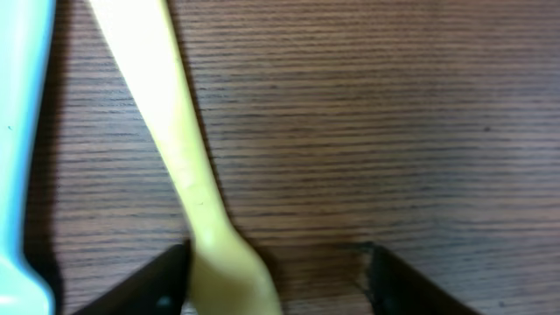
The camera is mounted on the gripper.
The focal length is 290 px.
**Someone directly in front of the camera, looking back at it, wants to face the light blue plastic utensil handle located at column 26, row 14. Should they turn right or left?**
Right

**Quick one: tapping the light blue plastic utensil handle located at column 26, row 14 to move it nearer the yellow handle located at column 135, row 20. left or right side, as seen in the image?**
Left

